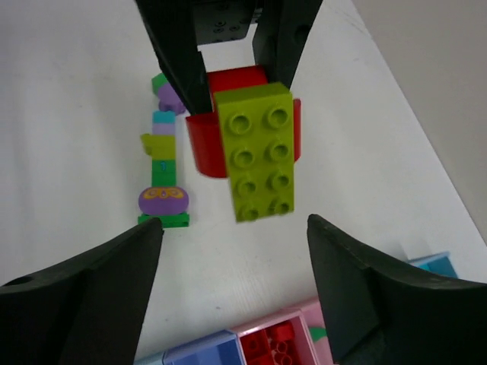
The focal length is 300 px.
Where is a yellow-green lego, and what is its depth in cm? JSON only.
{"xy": [256, 113], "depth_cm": 12.4}
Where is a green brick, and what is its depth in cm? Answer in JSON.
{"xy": [176, 220], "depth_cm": 38.1}
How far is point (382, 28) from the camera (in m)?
0.60
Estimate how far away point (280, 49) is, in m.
0.15
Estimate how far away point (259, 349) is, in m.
0.33
